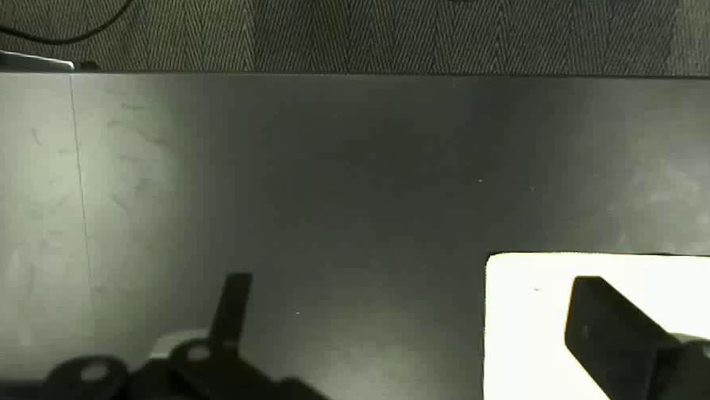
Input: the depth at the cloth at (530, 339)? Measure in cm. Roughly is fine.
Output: Roughly 57 centimeters
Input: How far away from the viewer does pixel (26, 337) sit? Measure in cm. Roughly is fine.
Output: Roughly 58 centimeters
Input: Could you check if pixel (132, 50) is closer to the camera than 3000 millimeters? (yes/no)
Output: Yes
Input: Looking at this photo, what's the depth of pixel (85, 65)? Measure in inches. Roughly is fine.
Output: Roughly 50 inches
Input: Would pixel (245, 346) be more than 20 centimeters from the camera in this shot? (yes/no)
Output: Yes
